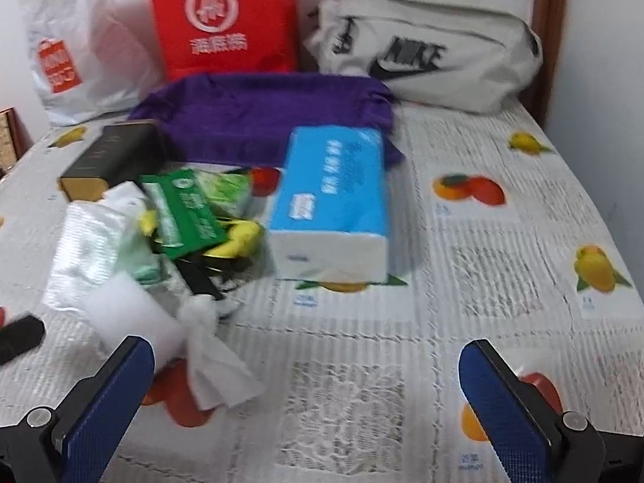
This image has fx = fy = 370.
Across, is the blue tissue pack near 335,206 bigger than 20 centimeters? no
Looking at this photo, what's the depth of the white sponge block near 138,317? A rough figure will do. 24 centimeters
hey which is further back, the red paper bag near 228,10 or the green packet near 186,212 the red paper bag
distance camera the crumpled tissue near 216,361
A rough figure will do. 23 centimeters
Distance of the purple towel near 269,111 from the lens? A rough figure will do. 52 centimeters
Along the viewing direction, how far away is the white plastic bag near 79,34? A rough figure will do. 44 centimeters
